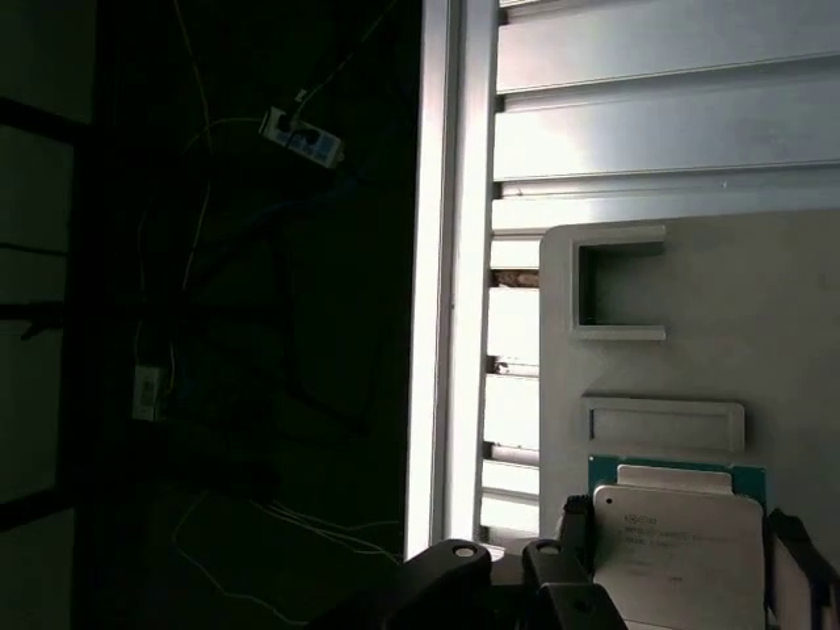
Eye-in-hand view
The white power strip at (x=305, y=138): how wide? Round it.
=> 7 centimeters.
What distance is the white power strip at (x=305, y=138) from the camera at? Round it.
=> 113 centimeters.
